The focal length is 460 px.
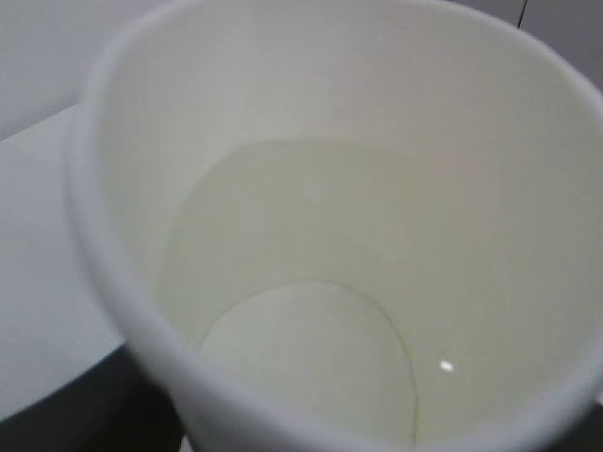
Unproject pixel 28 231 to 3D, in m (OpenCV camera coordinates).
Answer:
(-0.200, 0.015, 0.344)

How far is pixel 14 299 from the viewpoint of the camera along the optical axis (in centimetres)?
29.3

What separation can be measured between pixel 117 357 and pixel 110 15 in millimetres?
481

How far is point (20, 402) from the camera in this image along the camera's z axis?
9.44 inches

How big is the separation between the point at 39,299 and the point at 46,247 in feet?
0.17

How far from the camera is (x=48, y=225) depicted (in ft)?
1.14

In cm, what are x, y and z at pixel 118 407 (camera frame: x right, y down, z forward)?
(-2.8, 3.1, 7.3)

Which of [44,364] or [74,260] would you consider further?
[74,260]

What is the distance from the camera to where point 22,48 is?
42.5cm

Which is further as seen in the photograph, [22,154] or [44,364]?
[22,154]

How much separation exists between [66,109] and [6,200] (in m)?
0.15

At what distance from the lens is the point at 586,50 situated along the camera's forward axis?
26.02 inches

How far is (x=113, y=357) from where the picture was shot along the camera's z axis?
8.9 cm

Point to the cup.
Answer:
(311, 226)

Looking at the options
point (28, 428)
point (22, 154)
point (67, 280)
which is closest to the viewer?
point (28, 428)

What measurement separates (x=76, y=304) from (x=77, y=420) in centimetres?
24.8

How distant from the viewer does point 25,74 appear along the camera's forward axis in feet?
1.44

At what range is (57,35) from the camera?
0.45m
